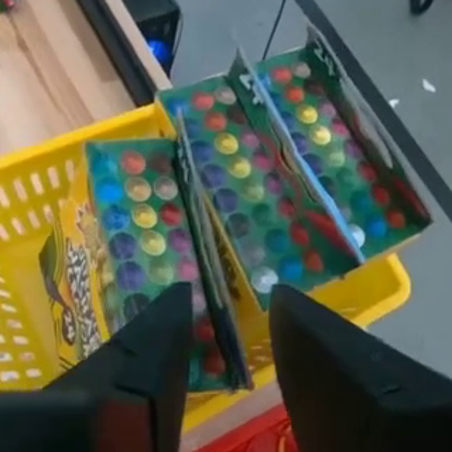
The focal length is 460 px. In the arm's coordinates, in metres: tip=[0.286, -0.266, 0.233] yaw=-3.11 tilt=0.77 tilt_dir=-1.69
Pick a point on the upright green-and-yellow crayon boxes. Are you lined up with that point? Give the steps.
Upright green-and-yellow crayon boxes: pixel (235, 206)
Going straight down, the gripper lands at: (238, 301)
Offset right in the picture ≈ 0.001 m
Offset up in the picture ≈ 0.028 m
Picture right, in the arm's axes = (cos(yaw), sin(yaw)) = (cos(-3.11), sin(-3.11)) = (-1.000, -0.032)
Picture up, in the arm's axes = (-sin(yaw), cos(yaw)) = (0.032, -1.000)
Move = offset right × picture right + offset up × picture up = 0.001 × (-1.000, -0.032) + 0.028 × (0.032, -1.000) = (0.000, -0.028) m
Goal = tip + move = (0.286, -0.266) + (0.000, -0.028) = (0.286, -0.294) m
Distance to move = √(0.000² + (-0.028)²) = 0.028 m
Lined up (within 0.02 m)? 0.028 ≥ 0.02, so no
